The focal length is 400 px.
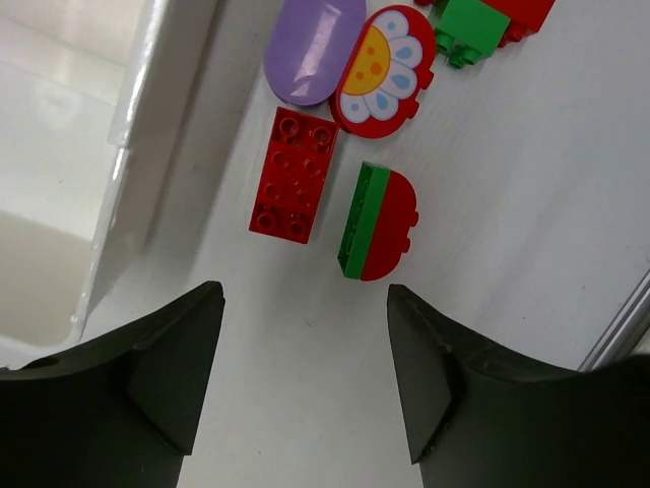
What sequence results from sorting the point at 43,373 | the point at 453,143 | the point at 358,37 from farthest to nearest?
the point at 453,143 > the point at 358,37 > the point at 43,373

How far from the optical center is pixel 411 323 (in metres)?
0.109

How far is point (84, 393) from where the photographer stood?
65mm

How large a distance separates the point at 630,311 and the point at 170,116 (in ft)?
1.083

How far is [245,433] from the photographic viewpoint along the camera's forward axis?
29.3 cm

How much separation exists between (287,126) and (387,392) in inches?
7.96

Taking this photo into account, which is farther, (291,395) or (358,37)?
(291,395)

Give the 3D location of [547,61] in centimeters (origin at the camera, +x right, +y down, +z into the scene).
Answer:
(13.4, -10.8, 22.9)

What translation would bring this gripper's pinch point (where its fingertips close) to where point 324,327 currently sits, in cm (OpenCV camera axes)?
(1.0, 3.7, 12.1)

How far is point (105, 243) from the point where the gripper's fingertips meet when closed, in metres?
0.080

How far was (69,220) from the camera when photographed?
9.22 inches

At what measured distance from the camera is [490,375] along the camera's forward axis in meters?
0.064

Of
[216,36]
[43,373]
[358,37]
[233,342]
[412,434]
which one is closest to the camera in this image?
[43,373]

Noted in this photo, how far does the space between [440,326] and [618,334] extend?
273 millimetres

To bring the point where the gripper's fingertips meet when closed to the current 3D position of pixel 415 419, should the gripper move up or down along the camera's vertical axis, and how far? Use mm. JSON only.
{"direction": "down", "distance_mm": 29}

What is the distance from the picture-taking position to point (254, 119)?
227mm

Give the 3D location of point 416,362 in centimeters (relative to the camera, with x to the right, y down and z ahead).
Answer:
(2.6, 3.0, 10.3)

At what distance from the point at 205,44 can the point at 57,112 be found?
90 mm

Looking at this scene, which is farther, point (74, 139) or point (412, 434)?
point (74, 139)

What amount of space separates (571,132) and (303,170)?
0.172 m

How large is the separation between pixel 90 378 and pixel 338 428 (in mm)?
263

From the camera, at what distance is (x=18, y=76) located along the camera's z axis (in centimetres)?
20.9

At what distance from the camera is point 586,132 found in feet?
0.798

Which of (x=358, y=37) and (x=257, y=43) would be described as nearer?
(x=358, y=37)

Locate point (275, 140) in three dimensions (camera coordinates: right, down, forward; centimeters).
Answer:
(-2.1, -5.3, 19.7)

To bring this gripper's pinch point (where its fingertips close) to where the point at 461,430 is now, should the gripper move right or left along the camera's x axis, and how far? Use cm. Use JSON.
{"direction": "right", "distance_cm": 3.1}

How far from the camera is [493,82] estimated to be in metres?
0.230
